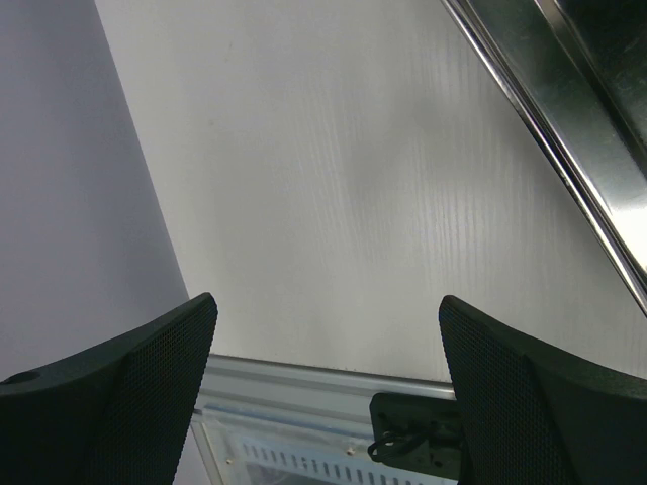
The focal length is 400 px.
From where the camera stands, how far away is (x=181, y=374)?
114 millimetres

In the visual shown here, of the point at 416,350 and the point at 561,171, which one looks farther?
the point at 416,350

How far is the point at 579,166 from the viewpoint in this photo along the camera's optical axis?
200 mm

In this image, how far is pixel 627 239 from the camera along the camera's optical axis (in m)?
0.205

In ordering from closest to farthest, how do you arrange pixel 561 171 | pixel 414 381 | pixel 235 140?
pixel 561 171 < pixel 235 140 < pixel 414 381

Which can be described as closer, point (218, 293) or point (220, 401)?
point (218, 293)

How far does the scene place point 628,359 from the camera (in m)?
0.228

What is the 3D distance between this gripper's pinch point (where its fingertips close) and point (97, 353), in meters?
0.080

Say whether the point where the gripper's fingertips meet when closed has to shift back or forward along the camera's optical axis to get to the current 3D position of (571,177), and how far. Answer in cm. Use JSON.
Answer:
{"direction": "forward", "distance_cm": 2.0}

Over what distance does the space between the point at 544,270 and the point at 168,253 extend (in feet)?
0.949

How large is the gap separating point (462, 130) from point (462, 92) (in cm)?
2.0

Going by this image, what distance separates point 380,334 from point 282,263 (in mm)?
90

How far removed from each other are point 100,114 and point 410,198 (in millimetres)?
250

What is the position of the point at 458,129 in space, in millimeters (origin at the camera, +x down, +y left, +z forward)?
(-63, -70, 215)

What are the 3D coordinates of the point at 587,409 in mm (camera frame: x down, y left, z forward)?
(27, -42, 63)

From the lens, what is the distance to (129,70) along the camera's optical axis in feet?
0.921

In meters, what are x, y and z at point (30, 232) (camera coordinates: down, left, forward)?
(-0.009, 0.212, 0.276)

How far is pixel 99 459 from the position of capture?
0.243ft

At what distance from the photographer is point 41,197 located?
0.927 feet

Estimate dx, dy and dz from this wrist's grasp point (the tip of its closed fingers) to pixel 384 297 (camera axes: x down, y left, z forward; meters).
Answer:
(0.016, -0.039, 0.126)

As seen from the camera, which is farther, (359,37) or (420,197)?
(420,197)

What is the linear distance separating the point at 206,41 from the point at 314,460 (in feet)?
1.156

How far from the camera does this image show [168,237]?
33.7 centimetres

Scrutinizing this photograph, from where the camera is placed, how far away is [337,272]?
28.2 cm

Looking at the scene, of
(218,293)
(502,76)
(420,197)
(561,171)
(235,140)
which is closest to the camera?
(561,171)

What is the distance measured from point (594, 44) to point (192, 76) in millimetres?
231

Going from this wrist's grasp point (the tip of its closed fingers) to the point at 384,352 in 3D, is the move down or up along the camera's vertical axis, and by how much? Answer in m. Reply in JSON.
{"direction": "down", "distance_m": 0.059}
